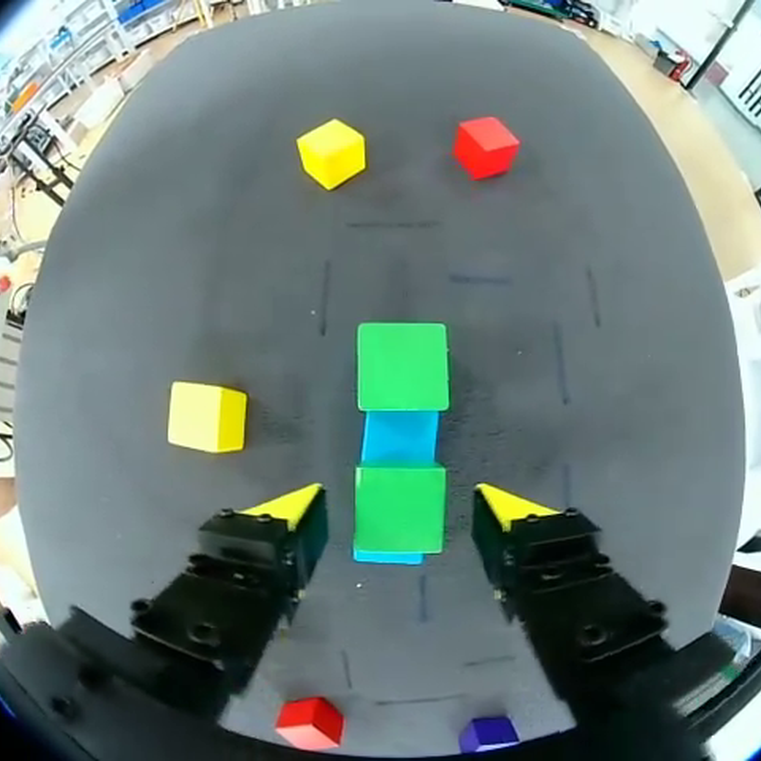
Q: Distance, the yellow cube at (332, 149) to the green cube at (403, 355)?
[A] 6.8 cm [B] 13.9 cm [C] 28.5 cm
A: B
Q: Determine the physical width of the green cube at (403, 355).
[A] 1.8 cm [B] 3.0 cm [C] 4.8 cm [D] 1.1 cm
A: B
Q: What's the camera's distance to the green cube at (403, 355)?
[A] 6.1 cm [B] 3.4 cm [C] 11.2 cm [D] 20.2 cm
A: C
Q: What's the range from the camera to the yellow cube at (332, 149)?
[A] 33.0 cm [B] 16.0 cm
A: B
